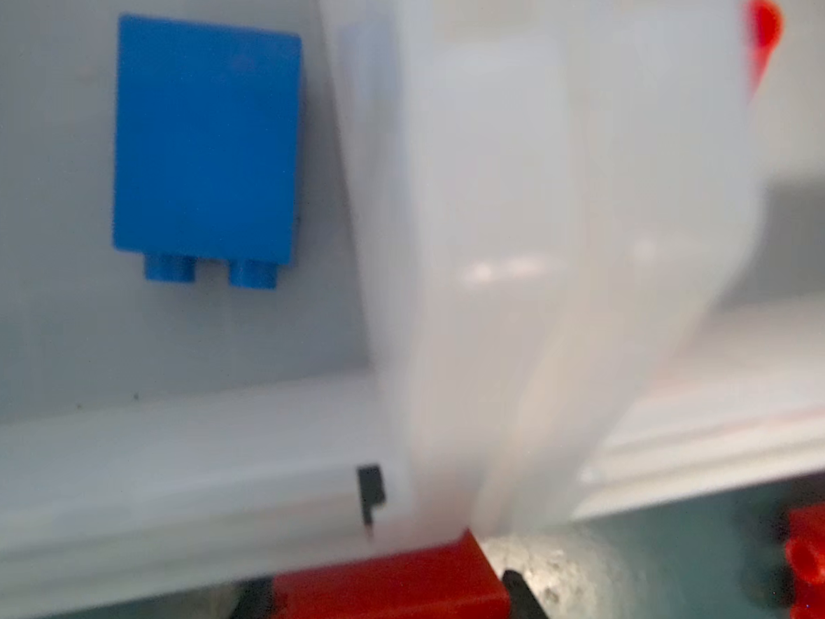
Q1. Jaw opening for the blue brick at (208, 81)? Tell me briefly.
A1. Close to 3.2 cm.

